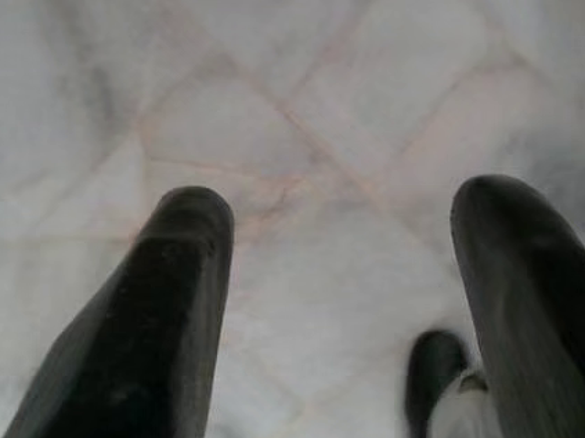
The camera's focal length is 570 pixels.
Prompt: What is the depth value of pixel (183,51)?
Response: Around 67.4 cm.

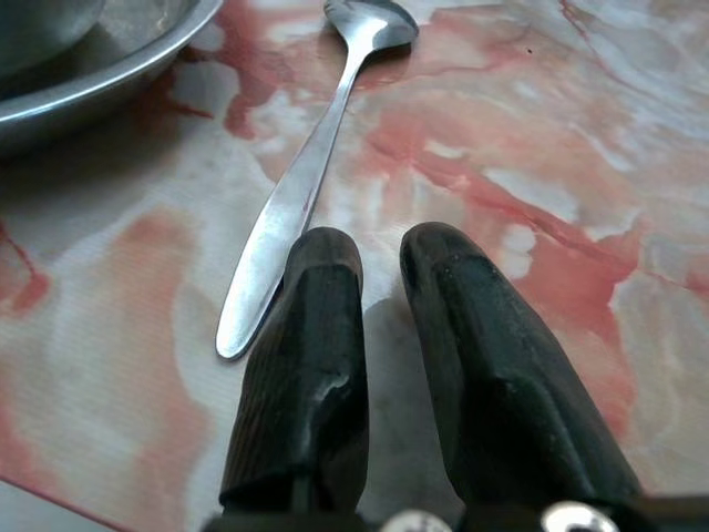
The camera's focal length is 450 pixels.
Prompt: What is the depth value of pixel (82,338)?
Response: Around 9.6 cm.

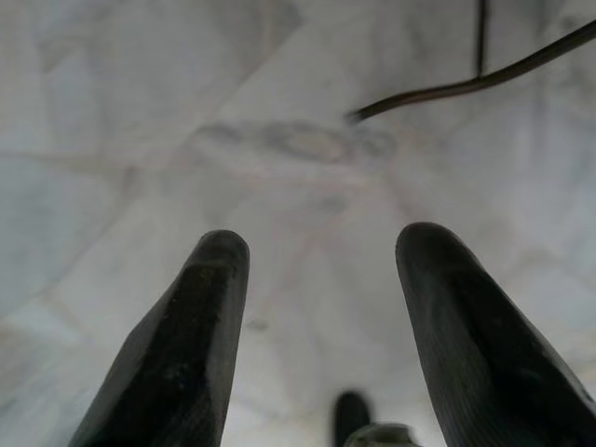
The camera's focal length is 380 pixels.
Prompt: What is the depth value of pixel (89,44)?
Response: Around 84.3 cm.

